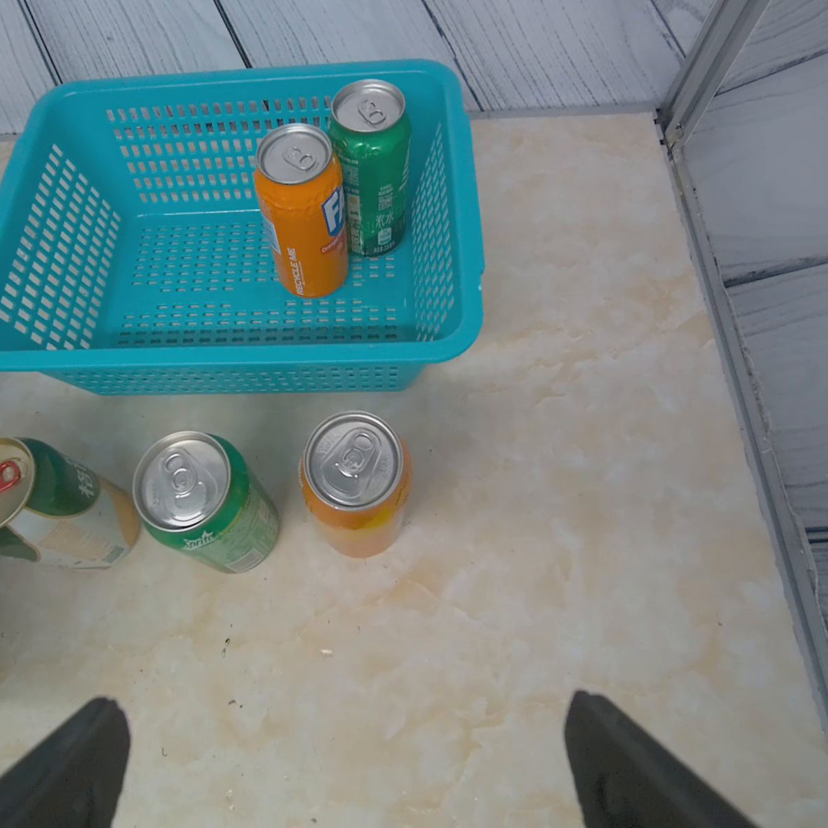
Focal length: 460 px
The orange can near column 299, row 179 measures 0.061 m across.
